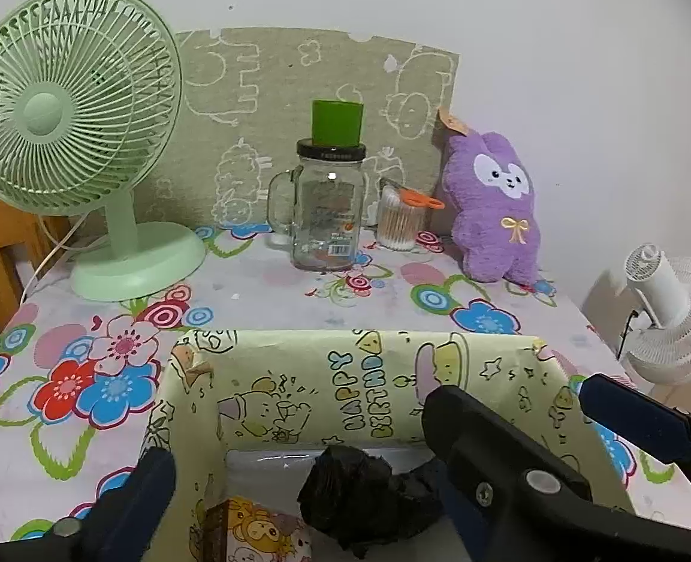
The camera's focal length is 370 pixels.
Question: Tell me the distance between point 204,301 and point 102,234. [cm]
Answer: approximately 26.3 cm

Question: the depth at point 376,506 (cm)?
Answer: approximately 14.6 cm

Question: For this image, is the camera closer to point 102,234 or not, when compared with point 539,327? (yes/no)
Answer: no

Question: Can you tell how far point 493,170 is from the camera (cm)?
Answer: approximately 44.6 cm

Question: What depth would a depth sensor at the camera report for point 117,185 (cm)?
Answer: approximately 27.3 cm

